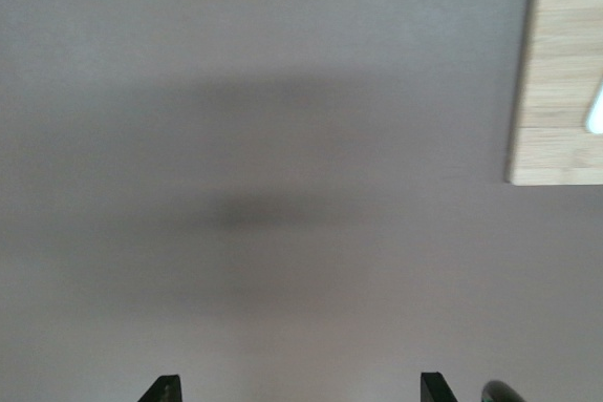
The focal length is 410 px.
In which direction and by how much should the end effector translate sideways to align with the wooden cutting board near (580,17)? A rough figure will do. 0.22 meters to the right
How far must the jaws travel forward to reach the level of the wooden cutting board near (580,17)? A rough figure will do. Approximately 0.19 meters
